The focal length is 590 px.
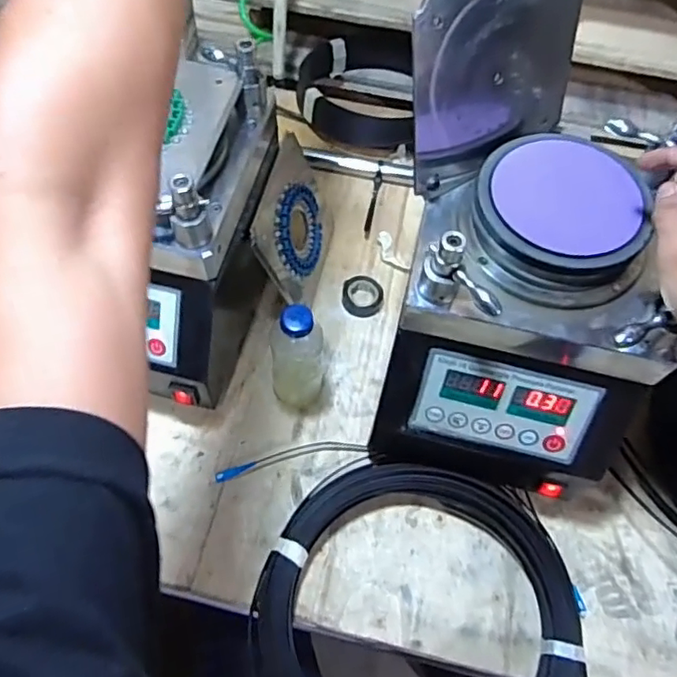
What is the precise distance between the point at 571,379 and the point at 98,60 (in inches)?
17.83

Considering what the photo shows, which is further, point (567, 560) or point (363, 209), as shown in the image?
point (363, 209)

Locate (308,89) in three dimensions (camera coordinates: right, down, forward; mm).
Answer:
(-47, -368, 870)

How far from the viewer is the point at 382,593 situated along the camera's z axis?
1.998 feet

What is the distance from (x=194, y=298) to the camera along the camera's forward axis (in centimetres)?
55.5

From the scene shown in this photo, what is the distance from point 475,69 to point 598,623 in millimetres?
543

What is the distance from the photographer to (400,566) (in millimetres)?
624

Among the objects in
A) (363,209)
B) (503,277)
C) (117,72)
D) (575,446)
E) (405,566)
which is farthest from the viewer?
(363,209)

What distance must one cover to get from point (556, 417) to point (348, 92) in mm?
728

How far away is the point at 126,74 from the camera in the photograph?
0.225m

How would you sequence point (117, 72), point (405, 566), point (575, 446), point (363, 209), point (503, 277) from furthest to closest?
1. point (363, 209)
2. point (405, 566)
3. point (575, 446)
4. point (503, 277)
5. point (117, 72)

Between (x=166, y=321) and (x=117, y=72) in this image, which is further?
(x=166, y=321)

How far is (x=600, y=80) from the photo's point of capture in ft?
3.365

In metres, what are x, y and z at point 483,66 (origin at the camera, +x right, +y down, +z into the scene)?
(0.117, -0.223, 0.491)

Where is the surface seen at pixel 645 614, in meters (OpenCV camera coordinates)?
(0.312, 0.282, 0.617)

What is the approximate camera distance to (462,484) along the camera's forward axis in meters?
0.625

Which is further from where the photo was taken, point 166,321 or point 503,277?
point 166,321

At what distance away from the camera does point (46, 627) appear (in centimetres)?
14.2

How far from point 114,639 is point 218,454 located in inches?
20.61

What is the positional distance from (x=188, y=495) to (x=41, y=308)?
505 millimetres

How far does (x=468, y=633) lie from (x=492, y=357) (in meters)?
0.288

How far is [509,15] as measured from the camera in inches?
18.67

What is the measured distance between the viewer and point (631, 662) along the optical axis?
595mm
